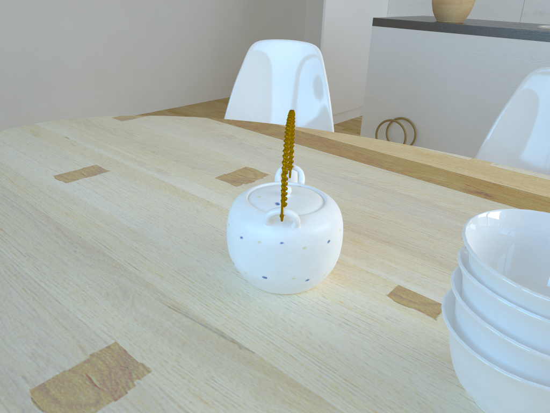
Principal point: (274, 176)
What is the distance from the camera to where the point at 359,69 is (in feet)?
13.4

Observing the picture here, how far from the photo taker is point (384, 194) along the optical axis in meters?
0.88

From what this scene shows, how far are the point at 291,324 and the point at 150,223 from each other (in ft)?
1.02

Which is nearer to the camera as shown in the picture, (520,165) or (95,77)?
(520,165)

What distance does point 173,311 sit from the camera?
0.54m

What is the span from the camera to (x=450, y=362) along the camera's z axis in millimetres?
485

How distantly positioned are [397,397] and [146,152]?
0.76 m

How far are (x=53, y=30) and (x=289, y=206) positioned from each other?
3.42 meters

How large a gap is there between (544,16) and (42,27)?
358 cm

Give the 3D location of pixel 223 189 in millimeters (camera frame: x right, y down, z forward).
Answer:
(-94, 23, 874)

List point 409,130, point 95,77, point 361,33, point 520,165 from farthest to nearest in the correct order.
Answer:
point 361,33
point 95,77
point 409,130
point 520,165

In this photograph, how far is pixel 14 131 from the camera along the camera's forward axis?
3.76 ft

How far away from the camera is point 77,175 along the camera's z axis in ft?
2.97

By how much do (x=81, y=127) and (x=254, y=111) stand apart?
0.70 metres

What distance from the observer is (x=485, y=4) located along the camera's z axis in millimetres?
3672

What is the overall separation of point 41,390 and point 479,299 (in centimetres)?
39

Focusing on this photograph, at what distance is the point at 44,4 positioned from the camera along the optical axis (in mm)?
3292

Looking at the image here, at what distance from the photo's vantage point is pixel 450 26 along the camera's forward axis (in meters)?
2.15

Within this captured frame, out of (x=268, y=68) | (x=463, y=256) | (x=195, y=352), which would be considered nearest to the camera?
(x=463, y=256)

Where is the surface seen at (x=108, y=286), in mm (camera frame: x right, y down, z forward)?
(-203, 135, 582)

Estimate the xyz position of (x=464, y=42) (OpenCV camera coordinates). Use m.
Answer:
(0.85, -0.60, 2.13)

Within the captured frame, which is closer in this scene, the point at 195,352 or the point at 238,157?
the point at 195,352

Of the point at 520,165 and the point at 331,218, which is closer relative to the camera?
the point at 331,218
